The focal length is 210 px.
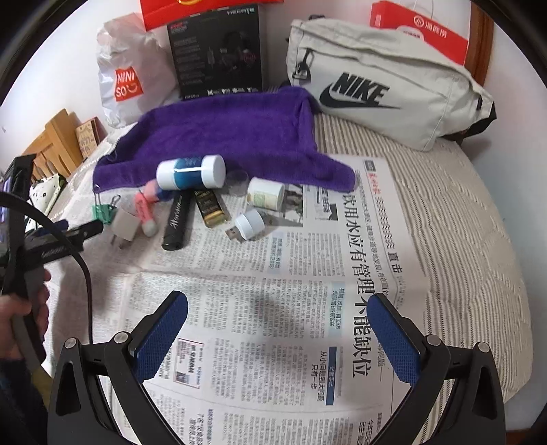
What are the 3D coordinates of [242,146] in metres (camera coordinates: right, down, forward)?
(-0.050, -0.123, 0.280)

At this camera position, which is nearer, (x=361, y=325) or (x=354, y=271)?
(x=361, y=325)

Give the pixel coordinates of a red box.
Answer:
[420,30]

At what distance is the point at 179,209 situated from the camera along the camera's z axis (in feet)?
0.691

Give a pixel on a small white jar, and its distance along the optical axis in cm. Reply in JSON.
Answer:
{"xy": [267, 193], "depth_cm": 19.9}

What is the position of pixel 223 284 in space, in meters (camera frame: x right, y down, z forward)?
(-0.043, 0.041, 0.160)

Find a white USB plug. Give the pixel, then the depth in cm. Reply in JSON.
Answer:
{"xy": [249, 224], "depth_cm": 18.4}

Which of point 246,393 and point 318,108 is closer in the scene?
point 246,393

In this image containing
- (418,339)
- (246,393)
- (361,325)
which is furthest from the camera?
(361,325)

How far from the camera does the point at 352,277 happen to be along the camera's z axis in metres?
0.165

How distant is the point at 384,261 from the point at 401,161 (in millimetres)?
189

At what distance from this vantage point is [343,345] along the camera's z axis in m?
0.141

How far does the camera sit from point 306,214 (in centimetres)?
21.5

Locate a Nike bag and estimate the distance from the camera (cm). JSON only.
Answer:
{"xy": [382, 99], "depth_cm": 25.6}

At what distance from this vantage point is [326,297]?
156 millimetres

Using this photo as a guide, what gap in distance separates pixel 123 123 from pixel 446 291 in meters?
0.719

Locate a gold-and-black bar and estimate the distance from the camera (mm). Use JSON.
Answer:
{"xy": [210, 208], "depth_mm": 210}

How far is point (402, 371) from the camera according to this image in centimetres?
6.0

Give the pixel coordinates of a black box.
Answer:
(218,55)

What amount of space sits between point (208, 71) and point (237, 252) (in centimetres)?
43.9

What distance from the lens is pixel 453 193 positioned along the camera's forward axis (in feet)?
0.769

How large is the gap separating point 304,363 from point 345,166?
197mm

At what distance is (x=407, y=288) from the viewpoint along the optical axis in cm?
15.3
